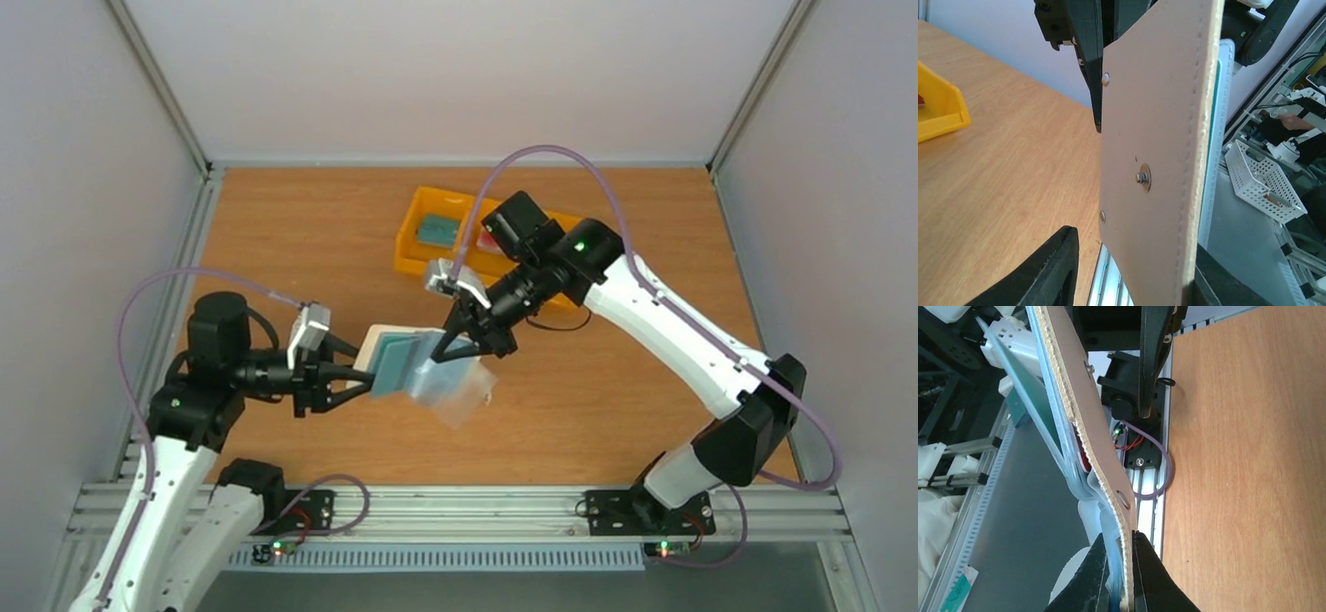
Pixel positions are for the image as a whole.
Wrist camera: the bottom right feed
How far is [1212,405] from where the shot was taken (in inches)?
17.47

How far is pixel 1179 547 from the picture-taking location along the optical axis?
36.7 cm

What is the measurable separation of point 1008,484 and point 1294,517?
23.29 inches

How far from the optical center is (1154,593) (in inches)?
2.15

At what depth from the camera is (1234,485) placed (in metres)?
0.366

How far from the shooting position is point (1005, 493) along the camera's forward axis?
62.0 centimetres

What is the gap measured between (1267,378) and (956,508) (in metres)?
0.806

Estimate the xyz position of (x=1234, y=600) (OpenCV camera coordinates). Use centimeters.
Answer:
(14.2, 17.7, 30.7)

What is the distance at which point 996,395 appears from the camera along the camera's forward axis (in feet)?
9.674

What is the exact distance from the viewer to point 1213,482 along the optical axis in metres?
0.384

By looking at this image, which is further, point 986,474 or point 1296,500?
point 986,474

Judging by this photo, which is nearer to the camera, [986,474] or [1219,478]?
[1219,478]

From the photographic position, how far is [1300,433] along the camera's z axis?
353 millimetres

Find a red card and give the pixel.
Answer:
(1082, 456)

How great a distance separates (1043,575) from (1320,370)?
57.4cm

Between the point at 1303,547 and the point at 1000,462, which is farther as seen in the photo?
the point at 1000,462

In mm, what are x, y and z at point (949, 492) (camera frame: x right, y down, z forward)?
(-523, 110, 761)

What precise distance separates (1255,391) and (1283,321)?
0.157 m
